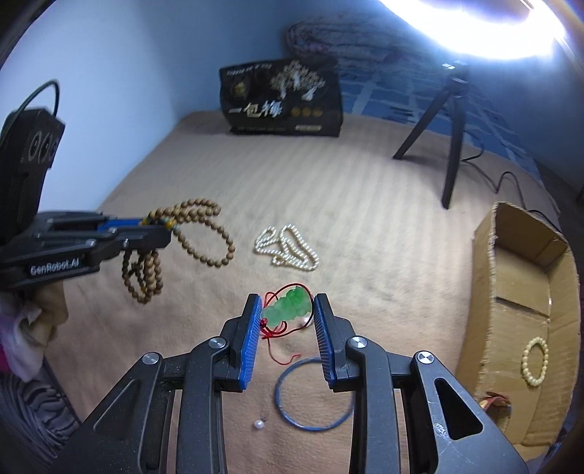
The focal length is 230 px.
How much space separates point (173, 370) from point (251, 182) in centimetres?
30.1

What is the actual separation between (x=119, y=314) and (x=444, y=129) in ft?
2.37

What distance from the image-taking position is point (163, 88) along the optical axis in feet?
1.44

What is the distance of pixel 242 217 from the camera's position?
0.958 feet

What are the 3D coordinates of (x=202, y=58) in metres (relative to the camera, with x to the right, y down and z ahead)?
(-0.267, -0.579, 0.489)

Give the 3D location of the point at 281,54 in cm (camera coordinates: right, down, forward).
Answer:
(-2.7, -89.7, 79.7)

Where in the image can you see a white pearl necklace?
[288, 250]

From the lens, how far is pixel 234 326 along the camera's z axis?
0.305ft

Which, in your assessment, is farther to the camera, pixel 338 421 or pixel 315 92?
pixel 315 92

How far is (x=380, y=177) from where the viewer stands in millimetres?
299

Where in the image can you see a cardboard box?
[518,291]

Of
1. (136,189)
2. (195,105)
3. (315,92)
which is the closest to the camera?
(315,92)

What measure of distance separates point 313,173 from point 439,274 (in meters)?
0.22

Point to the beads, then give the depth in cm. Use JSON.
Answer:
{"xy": [204, 233], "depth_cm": 28.7}

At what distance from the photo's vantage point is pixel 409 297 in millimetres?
195

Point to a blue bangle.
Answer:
(313, 393)

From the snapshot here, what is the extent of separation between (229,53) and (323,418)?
94.6 cm

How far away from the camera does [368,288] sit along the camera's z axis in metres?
0.21

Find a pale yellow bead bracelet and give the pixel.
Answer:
(536, 360)

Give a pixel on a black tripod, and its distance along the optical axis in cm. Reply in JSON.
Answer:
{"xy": [456, 127], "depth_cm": 19.9}

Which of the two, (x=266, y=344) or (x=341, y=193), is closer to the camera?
(x=266, y=344)

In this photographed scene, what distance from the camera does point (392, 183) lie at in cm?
28.9

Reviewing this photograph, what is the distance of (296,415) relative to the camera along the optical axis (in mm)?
151
